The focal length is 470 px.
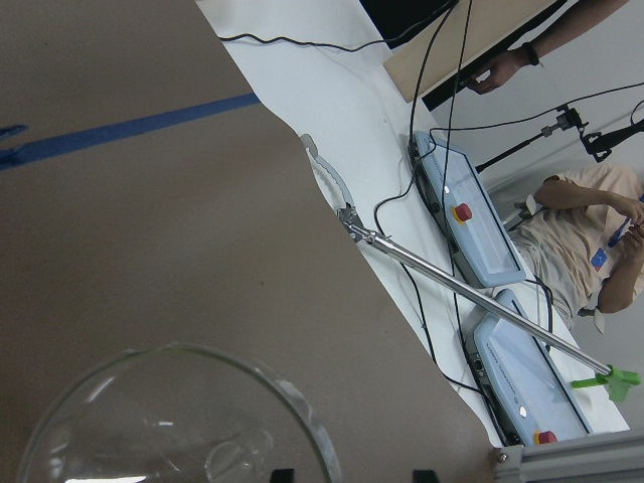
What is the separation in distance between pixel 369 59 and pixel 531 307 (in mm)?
578

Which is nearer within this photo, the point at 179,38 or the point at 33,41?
the point at 33,41

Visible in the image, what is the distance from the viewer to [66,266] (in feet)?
0.704

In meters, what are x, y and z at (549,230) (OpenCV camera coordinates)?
(0.850, -0.050, 1.750)

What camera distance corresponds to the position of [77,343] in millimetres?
204

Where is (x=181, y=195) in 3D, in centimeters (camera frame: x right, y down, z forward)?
(-8.4, -2.9, 28.1)

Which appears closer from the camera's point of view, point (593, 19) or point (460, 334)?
point (460, 334)

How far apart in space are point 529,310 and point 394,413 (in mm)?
686

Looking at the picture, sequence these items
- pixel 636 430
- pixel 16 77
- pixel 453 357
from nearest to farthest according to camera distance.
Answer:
pixel 16 77 → pixel 636 430 → pixel 453 357

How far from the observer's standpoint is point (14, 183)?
0.213m

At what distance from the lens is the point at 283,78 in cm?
63.0

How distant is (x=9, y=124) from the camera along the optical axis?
22.3 centimetres

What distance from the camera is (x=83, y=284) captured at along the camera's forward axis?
8.53 inches

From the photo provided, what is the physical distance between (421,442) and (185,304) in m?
0.206

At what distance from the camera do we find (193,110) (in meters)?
0.319

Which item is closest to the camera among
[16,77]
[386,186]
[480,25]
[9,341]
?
[9,341]

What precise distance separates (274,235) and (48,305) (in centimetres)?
15.2

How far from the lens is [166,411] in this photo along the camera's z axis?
8.60 inches

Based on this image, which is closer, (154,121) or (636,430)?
(154,121)

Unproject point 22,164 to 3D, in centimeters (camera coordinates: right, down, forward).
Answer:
(-14.1, -3.8, 22.0)

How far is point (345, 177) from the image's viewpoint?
2.094 feet

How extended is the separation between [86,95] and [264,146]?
0.426 ft

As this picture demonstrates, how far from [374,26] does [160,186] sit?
2.807 ft
